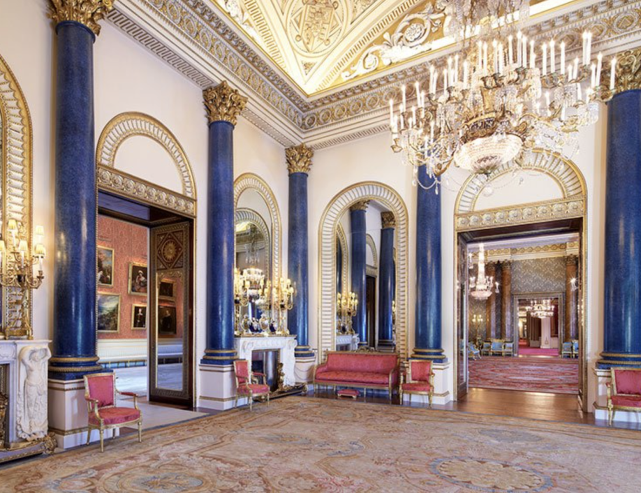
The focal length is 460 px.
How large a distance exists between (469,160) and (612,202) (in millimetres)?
3054

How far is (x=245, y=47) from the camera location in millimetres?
8320

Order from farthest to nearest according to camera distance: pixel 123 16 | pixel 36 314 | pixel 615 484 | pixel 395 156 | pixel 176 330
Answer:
pixel 395 156, pixel 176 330, pixel 123 16, pixel 36 314, pixel 615 484

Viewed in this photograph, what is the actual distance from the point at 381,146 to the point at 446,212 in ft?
7.01

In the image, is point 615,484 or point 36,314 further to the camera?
point 36,314

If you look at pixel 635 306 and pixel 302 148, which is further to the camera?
pixel 302 148

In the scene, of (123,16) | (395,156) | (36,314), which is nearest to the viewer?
(36,314)

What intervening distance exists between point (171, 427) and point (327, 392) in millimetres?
3974

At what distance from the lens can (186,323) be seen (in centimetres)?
795

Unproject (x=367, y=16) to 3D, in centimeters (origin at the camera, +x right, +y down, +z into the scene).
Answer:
(100, -491, 992)

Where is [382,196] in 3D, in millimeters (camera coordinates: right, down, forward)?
(1341, -1079, 10039)

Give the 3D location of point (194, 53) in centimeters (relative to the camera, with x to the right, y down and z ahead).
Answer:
(-204, -312, 753)

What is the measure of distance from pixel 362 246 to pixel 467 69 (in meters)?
8.09

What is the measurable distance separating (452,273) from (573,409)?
9.95 feet

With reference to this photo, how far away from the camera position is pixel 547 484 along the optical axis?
4.21 metres

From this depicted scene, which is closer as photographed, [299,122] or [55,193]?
[55,193]

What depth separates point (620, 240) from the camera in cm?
716

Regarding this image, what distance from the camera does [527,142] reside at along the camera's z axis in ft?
19.1

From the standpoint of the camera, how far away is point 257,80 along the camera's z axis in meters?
9.10

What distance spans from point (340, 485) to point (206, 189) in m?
5.58

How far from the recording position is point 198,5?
286 inches

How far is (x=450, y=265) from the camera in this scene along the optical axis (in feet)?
29.5

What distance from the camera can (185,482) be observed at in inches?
164
